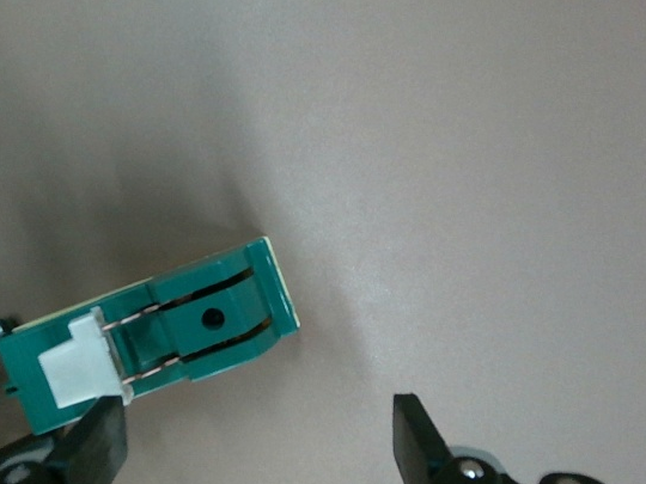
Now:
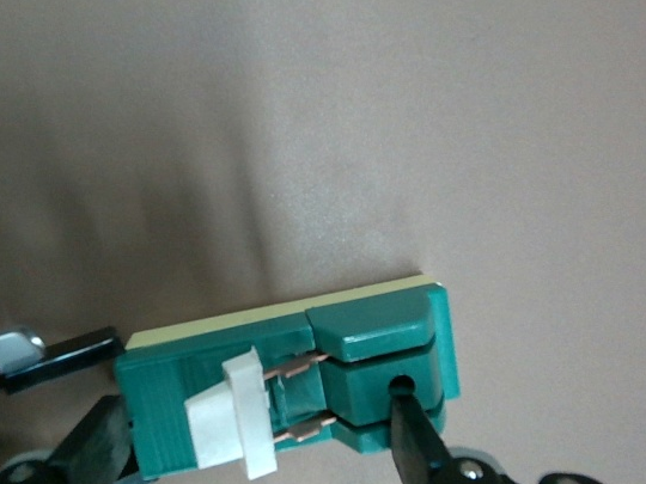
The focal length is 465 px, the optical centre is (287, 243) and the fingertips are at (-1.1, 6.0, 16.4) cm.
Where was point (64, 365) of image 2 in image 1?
out of view
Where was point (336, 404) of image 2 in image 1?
[172, 344]
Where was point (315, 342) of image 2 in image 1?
[150, 296]
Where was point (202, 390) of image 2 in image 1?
[54, 346]
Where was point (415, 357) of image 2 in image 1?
[222, 291]
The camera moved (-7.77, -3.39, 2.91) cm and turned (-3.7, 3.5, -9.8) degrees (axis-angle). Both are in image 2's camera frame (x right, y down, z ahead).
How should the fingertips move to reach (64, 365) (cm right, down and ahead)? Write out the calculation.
Match in image 1: out of view, so can't triangulate
Depth ≈ 15.4 cm
Right of the camera = (x - centre x) × depth / focal length = (64 - 287) × 15.4 / 465 = -7.4 cm
Down from the camera = (y - centre y) × depth / focal length = (365 - 243) × 15.4 / 465 = 4.0 cm
Offset = (right, down, depth) - fingertips = (-7.4, 4.0, 15.4) - (-1.1, 6.0, 16.4) = (-6.3, -2.0, -1.0) cm
Would the fingertips close on that exact spot? no
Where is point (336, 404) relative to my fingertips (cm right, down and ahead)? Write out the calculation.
Match in image 1: (172, 344)
Lens distortion: small
Corrected for the turn = (172, 344) rotated by (3.7, -3.5, 9.8) degrees = (130, 291)
Shift in x = 130 - 336 = -206 px
Pixels from centre = 130 - 287 = -157 px
Depth = (focal length × move right - pixels from centre × move ahead) / shift = (465 × (-7.77) - (-157) × 2.91) / (-206) = (-3613.05 - (-456.87)) / (-206) = -3156.18 / (-206) = 15.3 cm
Right of the camera = (x - centre x) × depth / focal length = (336 - 287) × 15.3 / 465 = 1.6 cm
Down from the camera = (y - centre y) × depth / focal length = (404 - 243) × 15.3 / 465 = 5.3 cm
Offset = (right, down, depth) - fingertips = (1.6, 5.3, 15.3) - (-1.1, 6.0, 16.4) = (2.7, -0.7, -1.1) cm
Would the fingertips close on that exact spot? maybe
